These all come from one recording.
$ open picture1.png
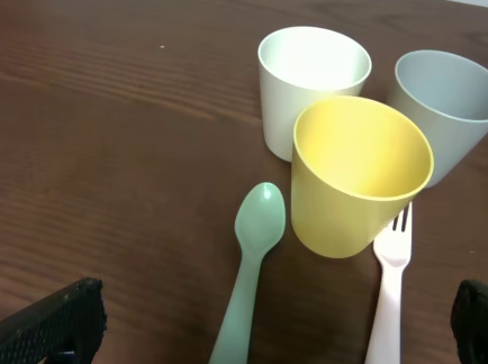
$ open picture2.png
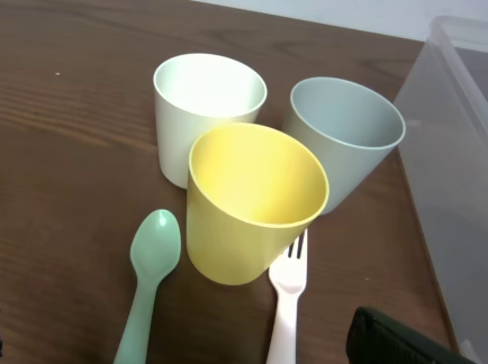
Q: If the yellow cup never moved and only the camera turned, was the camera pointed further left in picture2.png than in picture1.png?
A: no
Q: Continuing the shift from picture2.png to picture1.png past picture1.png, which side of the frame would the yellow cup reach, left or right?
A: right
